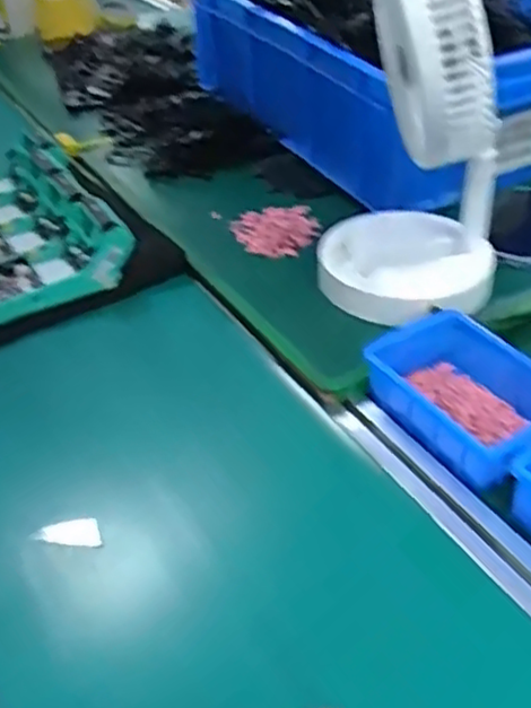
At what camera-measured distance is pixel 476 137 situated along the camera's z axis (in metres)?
0.593

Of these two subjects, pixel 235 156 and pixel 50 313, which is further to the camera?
pixel 235 156

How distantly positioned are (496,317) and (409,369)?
0.126 metres

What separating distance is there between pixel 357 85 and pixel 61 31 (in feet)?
1.740

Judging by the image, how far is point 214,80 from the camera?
95.9 centimetres

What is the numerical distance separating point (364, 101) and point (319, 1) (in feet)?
0.353

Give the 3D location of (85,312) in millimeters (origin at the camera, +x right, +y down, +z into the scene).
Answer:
(-168, -39, 718)

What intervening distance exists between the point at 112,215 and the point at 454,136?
31.1 centimetres

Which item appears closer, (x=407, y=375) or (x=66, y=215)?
(x=407, y=375)

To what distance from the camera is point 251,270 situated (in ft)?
2.442

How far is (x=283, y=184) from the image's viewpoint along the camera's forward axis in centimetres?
88.8

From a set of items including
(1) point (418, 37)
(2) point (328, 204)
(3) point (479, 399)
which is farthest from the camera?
(2) point (328, 204)

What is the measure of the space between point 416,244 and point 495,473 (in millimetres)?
259

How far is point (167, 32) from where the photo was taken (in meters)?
1.111

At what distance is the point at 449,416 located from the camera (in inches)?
23.01

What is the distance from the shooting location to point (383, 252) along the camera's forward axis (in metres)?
0.724

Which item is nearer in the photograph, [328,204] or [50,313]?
[50,313]

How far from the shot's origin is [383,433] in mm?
596

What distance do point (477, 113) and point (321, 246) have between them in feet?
0.655

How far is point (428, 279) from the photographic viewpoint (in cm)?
69.9

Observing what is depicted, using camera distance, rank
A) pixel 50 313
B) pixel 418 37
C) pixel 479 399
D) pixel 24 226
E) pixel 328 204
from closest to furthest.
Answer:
pixel 418 37 → pixel 479 399 → pixel 50 313 → pixel 24 226 → pixel 328 204

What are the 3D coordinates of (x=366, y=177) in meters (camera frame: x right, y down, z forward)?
(0.100, -0.174, 0.770)

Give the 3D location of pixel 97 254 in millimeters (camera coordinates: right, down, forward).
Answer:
(-149, -88, 685)
